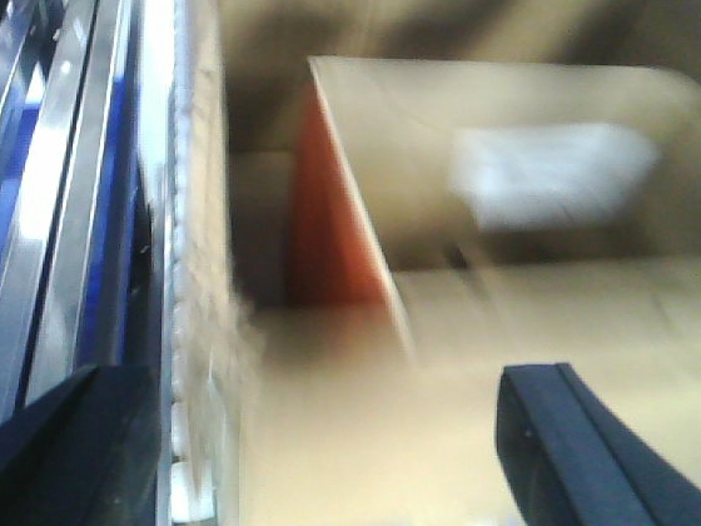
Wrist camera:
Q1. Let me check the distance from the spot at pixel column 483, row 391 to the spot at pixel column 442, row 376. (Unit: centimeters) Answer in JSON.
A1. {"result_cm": 1.4}

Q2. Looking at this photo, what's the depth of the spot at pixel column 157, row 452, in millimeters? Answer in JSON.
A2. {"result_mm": 110}

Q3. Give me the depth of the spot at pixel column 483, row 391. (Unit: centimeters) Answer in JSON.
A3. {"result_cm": 18.8}

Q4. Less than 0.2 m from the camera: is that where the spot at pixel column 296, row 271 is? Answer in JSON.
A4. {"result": false}

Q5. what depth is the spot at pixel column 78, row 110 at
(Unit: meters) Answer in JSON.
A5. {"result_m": 0.519}

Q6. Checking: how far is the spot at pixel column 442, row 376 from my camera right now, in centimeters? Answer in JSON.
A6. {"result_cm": 18.4}

